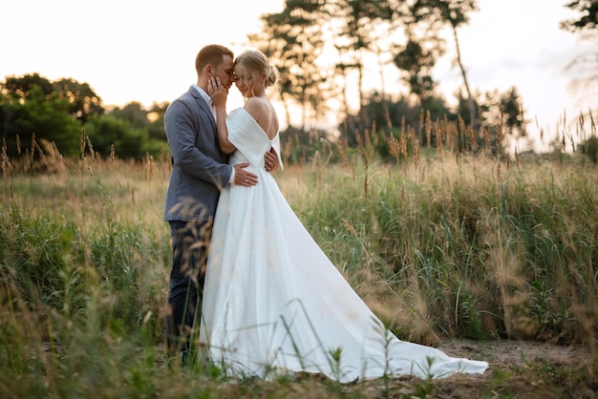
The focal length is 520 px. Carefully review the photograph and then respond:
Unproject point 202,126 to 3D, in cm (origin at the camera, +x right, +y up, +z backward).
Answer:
(-70, 53, -377)

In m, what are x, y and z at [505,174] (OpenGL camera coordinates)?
(2.24, 0.27, -5.65)

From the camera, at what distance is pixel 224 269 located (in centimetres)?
350

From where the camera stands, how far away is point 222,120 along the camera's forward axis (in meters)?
3.77

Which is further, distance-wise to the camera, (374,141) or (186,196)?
(374,141)

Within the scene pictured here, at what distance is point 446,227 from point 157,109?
1369 inches

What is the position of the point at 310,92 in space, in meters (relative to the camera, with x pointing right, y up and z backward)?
(0.70, 6.29, -30.50)

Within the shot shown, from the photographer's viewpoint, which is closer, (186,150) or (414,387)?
(414,387)

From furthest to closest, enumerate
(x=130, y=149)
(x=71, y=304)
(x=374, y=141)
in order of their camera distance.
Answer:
(x=130, y=149) > (x=374, y=141) > (x=71, y=304)

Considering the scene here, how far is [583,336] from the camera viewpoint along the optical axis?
3.98 meters

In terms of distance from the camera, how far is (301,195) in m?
6.45

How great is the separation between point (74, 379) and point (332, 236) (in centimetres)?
344

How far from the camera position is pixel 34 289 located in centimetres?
405

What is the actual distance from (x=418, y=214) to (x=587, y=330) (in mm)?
1902

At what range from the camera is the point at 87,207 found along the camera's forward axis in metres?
7.51

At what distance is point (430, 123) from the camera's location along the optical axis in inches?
226

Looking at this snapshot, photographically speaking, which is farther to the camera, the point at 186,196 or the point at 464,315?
the point at 464,315

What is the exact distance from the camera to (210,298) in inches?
140

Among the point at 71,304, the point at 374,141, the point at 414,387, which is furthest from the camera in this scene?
the point at 374,141

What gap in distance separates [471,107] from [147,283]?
16655 mm

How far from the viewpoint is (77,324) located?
310 cm

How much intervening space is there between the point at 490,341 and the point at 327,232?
189 cm

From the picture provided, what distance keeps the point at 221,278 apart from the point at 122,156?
21665 millimetres
